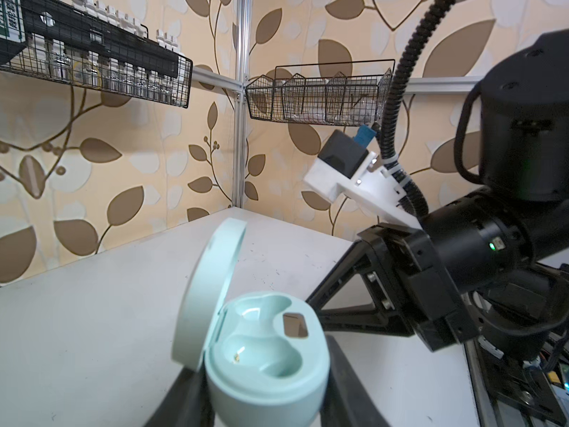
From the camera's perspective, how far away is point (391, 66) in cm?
64.3

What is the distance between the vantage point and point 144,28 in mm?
394

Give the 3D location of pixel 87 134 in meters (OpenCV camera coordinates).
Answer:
(-0.425, -0.159, 0.481)

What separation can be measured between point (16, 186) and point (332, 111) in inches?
28.37

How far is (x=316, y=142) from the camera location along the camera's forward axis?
790 mm

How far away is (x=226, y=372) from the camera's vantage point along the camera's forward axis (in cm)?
6.5

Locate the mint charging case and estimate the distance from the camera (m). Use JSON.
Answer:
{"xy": [270, 369], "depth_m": 0.073}

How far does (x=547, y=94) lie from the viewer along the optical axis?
0.392 feet

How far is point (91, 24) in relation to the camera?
0.330m

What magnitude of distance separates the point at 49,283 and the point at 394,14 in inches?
37.45

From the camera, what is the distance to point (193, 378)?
0.069 metres

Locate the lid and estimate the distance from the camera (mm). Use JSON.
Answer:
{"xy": [212, 288], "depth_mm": 66}

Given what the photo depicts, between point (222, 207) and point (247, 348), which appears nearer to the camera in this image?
point (247, 348)

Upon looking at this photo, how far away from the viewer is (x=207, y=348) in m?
0.072

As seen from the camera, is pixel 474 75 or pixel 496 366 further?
pixel 474 75

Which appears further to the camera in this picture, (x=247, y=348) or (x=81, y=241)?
(x=81, y=241)

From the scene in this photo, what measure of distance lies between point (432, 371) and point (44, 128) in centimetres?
75.5

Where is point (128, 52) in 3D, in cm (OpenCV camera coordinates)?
(-26.2, -25.1, 37.8)

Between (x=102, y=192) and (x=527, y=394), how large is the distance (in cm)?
80.7
